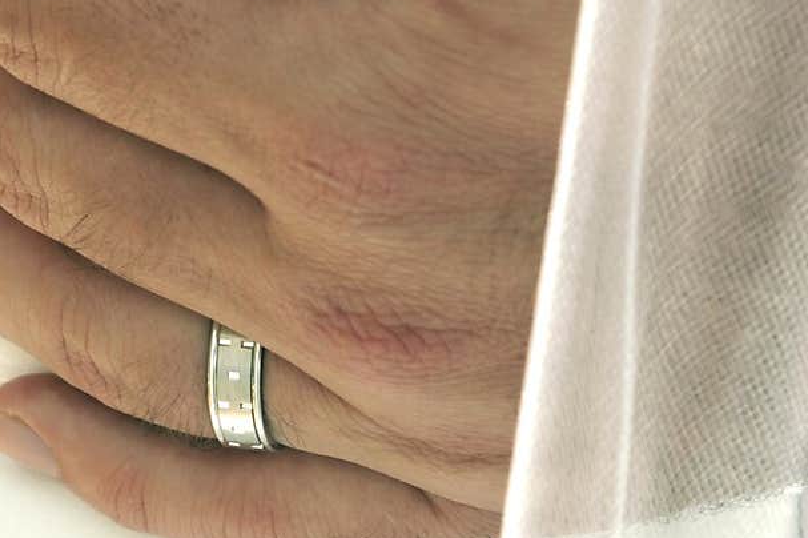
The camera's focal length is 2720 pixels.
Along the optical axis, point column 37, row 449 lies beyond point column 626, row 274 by 5.2 inches.
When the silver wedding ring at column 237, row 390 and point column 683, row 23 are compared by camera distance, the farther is the silver wedding ring at column 237, row 390.
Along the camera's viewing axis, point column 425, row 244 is 14.9 inches out.
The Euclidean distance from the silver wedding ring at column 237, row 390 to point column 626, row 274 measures 4.8 inches.
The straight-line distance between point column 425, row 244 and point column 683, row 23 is 3.2 inches.
